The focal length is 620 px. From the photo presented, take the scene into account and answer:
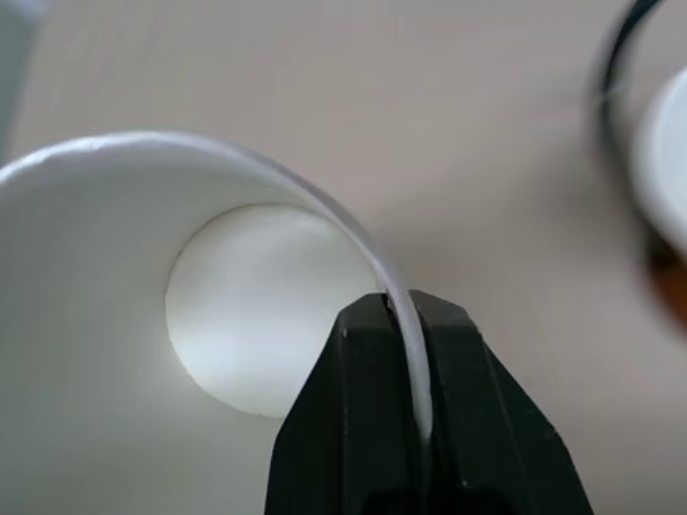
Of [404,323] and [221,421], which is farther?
[221,421]

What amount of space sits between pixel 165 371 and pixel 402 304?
0.091 metres

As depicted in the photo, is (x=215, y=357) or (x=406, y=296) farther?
(x=215, y=357)

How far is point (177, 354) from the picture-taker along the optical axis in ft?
0.501

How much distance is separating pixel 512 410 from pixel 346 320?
0.022 meters

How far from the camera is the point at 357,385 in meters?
0.067

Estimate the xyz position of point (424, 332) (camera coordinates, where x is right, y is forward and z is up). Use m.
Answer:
(0.010, 0.075, -0.009)

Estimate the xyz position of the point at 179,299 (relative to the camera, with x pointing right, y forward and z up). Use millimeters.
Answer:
(-40, 148, -10)

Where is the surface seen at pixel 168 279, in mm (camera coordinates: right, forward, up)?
(-42, 146, -5)

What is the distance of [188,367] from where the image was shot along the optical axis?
6.02 inches

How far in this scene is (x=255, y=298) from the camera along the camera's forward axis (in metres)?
0.144

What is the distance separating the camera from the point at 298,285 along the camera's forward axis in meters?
0.140

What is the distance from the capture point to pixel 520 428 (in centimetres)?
6.4

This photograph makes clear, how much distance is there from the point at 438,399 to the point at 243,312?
0.086m

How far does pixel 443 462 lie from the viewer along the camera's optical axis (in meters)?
0.063

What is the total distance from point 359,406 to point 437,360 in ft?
0.037

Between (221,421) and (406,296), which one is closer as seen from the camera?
(406,296)

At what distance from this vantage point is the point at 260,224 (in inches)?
5.45

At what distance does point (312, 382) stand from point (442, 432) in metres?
0.016

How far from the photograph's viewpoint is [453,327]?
0.244 feet

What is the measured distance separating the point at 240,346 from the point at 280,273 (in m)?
0.023
